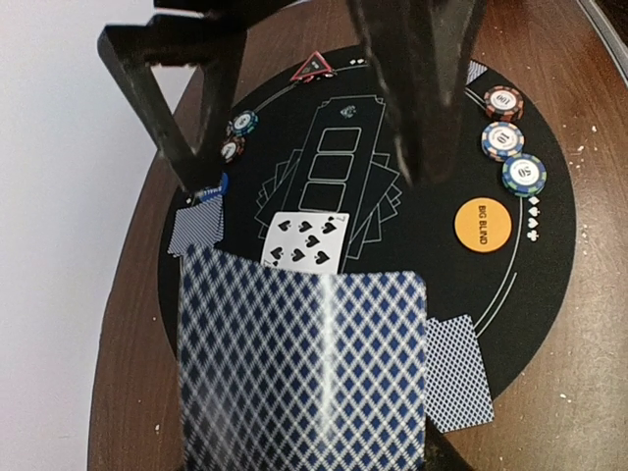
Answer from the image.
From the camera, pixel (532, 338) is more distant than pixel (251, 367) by 14.9 cm.
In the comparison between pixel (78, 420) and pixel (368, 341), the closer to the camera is pixel (368, 341).
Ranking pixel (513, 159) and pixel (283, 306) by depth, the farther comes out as pixel (513, 159).
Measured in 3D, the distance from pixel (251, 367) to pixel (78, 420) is 54.1 cm.
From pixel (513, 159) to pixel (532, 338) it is 15.2 cm.
